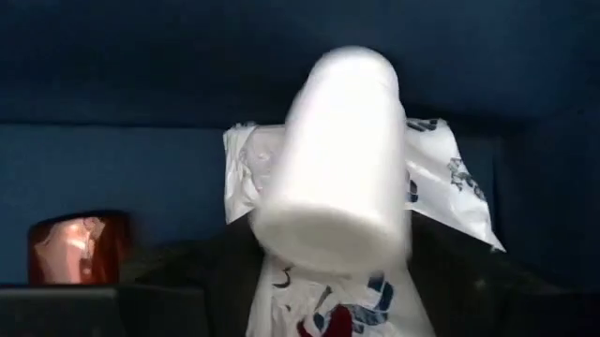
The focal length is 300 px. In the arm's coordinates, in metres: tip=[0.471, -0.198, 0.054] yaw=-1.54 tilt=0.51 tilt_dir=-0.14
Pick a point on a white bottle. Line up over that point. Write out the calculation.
White bottle: pixel (330, 220)
Where the gripper would land: (330, 221)
Offset right in the image: about -0.007 m
Offset up in the image: about 0.001 m
Image right, in the arm's axes = (cos(yaw), sin(yaw)) = (cos(-1.54), sin(-1.54)) = (0.031, -1.000)
Image up, in the arm's axes = (-sin(yaw), cos(yaw)) = (1.000, 0.031)
Move = offset right * image right + offset up * image up = -0.007 * (0.031, -1.000) + 0.001 * (1.000, 0.031) = (0.001, 0.007) m
Target = tip + move = (0.471, -0.198) + (0.001, 0.007) = (0.472, -0.191) m
Length of the move = sqrt(0.001^2 + 0.007^2) = 0.007 m
Lined up before moving (within 0.02 m)? 0.007 < 0.02, so yes
